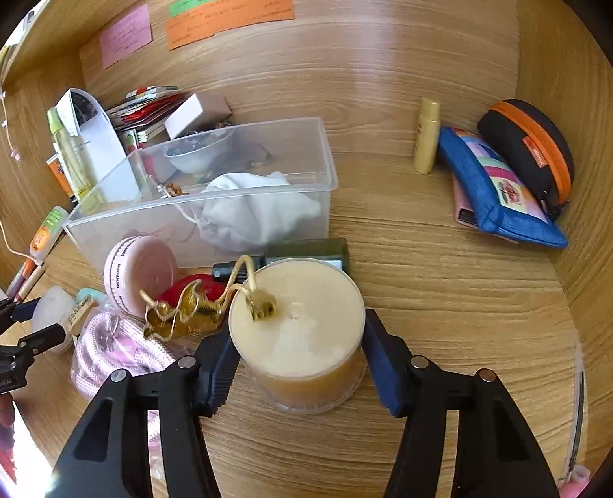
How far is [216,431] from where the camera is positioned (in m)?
0.105

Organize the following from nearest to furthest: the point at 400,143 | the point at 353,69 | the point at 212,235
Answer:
the point at 212,235 < the point at 353,69 < the point at 400,143

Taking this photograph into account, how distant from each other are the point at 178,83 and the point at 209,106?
0.112m

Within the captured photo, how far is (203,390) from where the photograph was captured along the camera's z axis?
63 mm

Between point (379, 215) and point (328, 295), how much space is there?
0.161 metres

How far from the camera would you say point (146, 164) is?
10.78 inches

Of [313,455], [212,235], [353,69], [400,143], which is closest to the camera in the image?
[313,455]

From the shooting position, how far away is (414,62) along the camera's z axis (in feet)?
0.734

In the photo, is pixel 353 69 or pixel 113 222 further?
pixel 353 69

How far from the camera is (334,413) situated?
0.370 ft

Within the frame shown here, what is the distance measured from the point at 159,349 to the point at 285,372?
3.71 inches

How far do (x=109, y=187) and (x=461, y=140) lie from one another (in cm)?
41.4

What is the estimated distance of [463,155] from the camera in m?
0.205

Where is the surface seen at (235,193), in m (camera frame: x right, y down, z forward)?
(-0.043, -0.034, 0.142)

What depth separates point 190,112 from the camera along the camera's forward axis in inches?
10.18

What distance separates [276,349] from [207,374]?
26mm

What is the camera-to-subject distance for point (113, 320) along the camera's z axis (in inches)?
5.16

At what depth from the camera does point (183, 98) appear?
29.8 centimetres

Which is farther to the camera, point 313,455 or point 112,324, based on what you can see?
point 112,324

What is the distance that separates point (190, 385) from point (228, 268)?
0.336ft

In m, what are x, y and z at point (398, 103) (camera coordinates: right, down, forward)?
(0.125, -0.198, 0.272)

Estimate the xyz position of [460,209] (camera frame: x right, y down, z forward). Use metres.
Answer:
(0.155, -0.041, 0.208)

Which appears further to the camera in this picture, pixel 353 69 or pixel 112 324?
pixel 353 69
